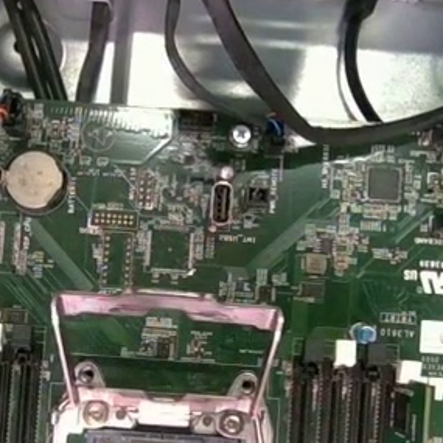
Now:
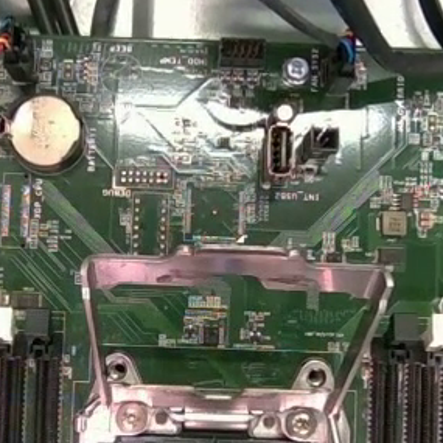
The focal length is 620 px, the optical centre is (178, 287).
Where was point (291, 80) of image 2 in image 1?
[236, 143]
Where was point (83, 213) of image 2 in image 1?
[63, 247]
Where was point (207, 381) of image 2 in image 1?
[158, 386]
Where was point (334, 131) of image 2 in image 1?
[266, 190]
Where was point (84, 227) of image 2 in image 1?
[64, 258]
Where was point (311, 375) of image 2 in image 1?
[244, 384]
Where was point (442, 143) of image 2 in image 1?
[358, 199]
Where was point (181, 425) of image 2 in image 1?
[135, 421]
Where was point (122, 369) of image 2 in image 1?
[90, 374]
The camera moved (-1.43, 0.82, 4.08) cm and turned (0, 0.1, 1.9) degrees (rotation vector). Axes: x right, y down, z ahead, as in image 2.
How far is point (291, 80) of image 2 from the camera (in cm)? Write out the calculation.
Same point in image 1: (236, 143)
Lens distortion: small
Without the rotation = (236, 143) rotated by (0, -0.1, -1.9) degrees = (230, 141)
Disparity in x = 230 - 291 = -61 px
Pixels from centre = 230 - 178 = 52 px
Depth = (focal length × move right - pixels from centre × move ahead) / disparity = (620 × (-1.43) - 52 × 4.08) / (-61) = (-886.6 - 212.16) / (-61) = -1098.76 / (-61) = 18.0 cm
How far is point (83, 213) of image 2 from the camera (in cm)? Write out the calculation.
Same point in image 1: (63, 247)
Lens distortion: small
Without the rotation = (63, 247) rotated by (0, -0.1, -1.9) degrees = (61, 251)
Disparity in y = 251 - 213 = 38 px
Pixels from centre = 251 - 287 = -36 px
Depth = (focal length × move down - pixels from centre × move ahead) / disparity = (620 × 0.82 - (-36) × 4.08) / 38 = (508.4 - (-146.88)) / 38 = 655.28 / 38 = 17.2 cm
